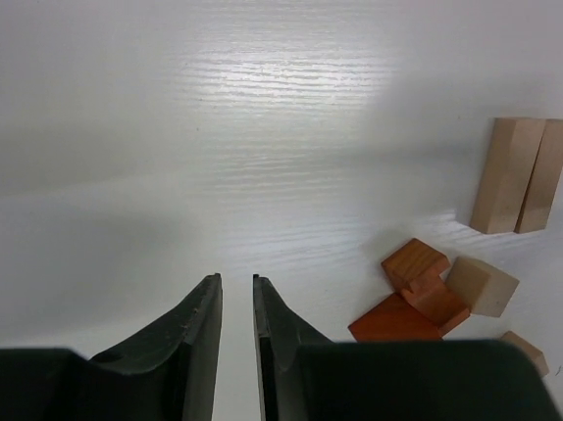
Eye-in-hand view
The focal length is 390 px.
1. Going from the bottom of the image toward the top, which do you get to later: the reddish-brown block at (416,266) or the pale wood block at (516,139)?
the pale wood block
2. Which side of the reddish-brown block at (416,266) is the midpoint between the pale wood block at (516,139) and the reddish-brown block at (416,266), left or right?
right
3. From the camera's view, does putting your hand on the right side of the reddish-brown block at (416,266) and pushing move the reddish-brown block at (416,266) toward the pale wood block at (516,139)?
no
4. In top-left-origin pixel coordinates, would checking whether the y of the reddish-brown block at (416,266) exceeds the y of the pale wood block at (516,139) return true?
yes
